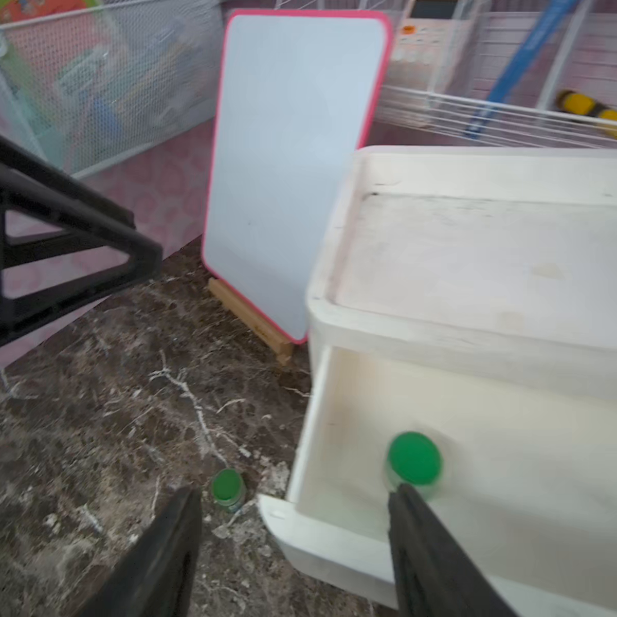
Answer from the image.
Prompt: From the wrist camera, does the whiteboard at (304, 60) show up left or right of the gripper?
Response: right

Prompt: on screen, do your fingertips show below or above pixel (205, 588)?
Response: above

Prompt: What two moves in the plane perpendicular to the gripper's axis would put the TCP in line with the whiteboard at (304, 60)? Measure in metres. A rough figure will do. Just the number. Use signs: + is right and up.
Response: [0.01, 0.15]

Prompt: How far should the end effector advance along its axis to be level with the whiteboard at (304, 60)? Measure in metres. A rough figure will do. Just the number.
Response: 0.40

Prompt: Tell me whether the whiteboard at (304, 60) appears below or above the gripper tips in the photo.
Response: above

